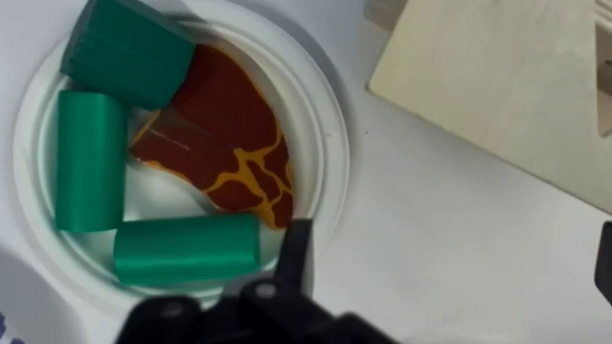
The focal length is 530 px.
Quick one: depth of the point at (388, 210) (cm)? 27 cm
I need to know: is the point at (0, 282) over 10 cm from the camera? Answer yes or no. yes
Which of the point at (498, 129) and the point at (452, 284) is the camera farther from? the point at (452, 284)
